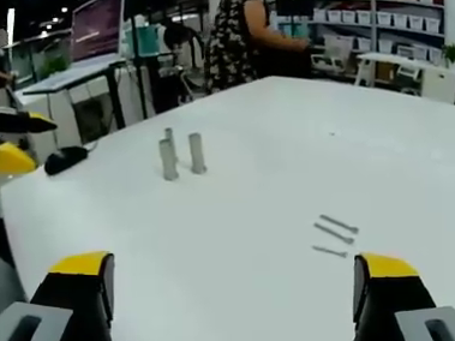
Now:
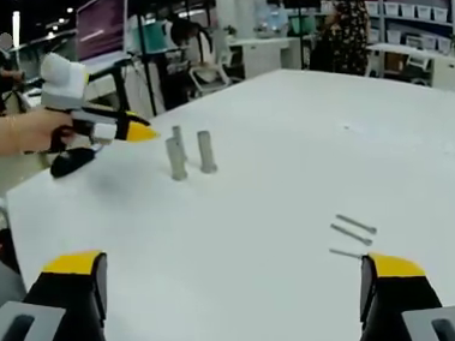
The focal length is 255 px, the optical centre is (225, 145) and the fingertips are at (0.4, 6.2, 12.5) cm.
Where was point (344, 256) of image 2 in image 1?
[326, 254]
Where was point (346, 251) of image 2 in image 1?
[328, 248]
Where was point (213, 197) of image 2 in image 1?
[203, 197]
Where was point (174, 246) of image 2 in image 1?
[166, 242]
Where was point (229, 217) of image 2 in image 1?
[219, 216]
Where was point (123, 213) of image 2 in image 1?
[115, 211]
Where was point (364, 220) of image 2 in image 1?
[346, 220]
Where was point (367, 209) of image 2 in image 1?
[350, 211]
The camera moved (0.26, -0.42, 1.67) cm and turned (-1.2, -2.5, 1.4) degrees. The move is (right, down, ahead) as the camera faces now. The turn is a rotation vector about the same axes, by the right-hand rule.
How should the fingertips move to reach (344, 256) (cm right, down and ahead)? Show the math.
Same point in image 1: (326, 254)
Lens distortion: too large to triangulate
Estimated depth: about 21.8 cm
Right of the camera: about 11.9 cm
Down from the camera: about 11.2 cm
From the fingertips = (right, down, depth) - fingertips = (11.9, 11.2, 21.8) - (0.4, 6.2, 12.5) = (11.5, 5.0, 9.3) cm
Between the fingers? no
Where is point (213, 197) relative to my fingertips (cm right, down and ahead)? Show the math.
Same point in image 1: (203, 197)
Lens distortion: small
Without the rotation = (203, 197) rotated by (1.2, 2.5, -1.4) degrees = (215, 192)
Shift in y = 192 - 197 = -5 px, too small to triangulate
Estimated depth: about 34.2 cm
Right of the camera: about -1.8 cm
Down from the camera: about 7.1 cm
From the fingertips = (right, down, depth) - fingertips = (-1.8, 7.1, 34.2) - (0.4, 6.2, 12.5) = (-2.2, 0.9, 21.7) cm
Between the fingers? no
